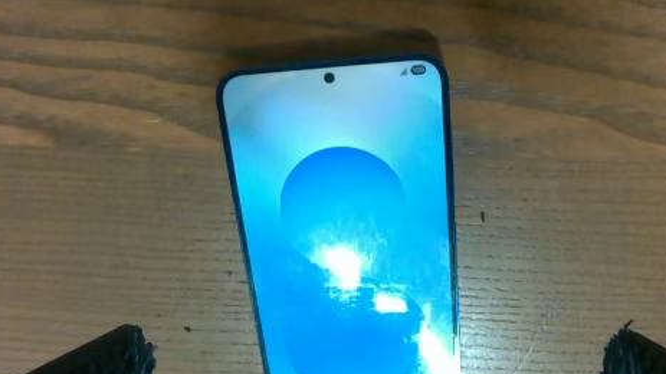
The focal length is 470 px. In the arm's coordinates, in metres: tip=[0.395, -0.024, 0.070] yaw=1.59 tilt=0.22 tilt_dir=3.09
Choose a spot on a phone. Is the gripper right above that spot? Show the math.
Phone: pixel (341, 253)
Where the gripper would land: (374, 236)
Gap right in the image ≈ -0.011 m
Gap up in the image ≈ -0.007 m
Image right, in the arm's axes = (cos(yaw), sin(yaw)) = (cos(1.59), sin(1.59)) = (-0.019, 1.000)
Image up, in the arm's axes = (-sin(yaw), cos(yaw)) = (-1.000, -0.019)
Move = gap right × image right + gap up × image up = -0.011 × (-0.019, 1.000) + (-0.007) × (-1.000, -0.019) = (0.007, -0.011) m
New position = tip + move = (0.395, -0.024) + (0.007, -0.011) = (0.402, -0.035) m
Distance to move = √(0.007² + (-0.011)²) = 0.013 m
Lined up (within 0.02 m)? 0.013 < 0.02, so yes
